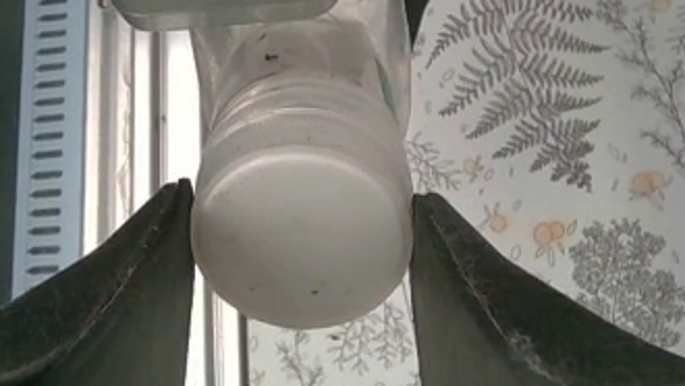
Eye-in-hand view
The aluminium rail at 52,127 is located 36.9 cm from the end effector's fingertips.
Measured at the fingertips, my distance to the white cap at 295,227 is 1.1 cm.
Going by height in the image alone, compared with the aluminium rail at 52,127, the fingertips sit lower.
